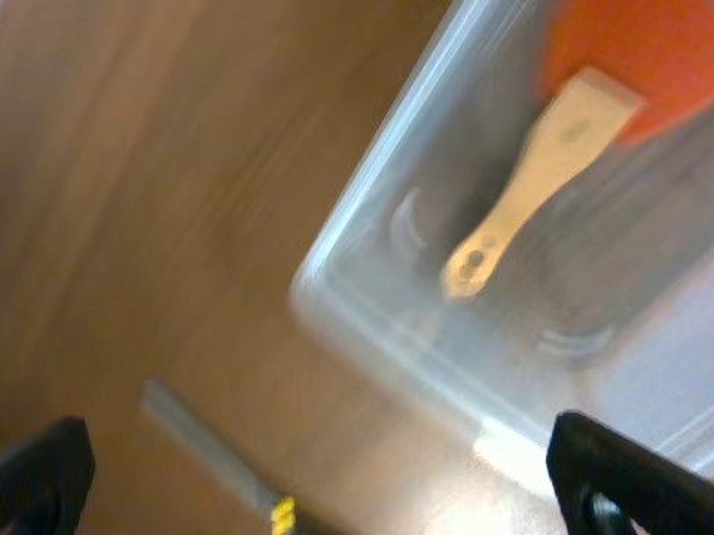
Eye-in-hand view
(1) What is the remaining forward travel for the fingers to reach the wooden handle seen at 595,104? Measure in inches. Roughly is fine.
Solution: About 7 in
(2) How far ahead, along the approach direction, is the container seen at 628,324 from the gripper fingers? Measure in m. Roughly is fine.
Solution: About 0.17 m
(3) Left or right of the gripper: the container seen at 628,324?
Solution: Right
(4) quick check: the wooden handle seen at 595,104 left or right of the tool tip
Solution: Right
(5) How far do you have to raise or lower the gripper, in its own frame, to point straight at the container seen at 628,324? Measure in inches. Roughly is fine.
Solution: Down by 3 in
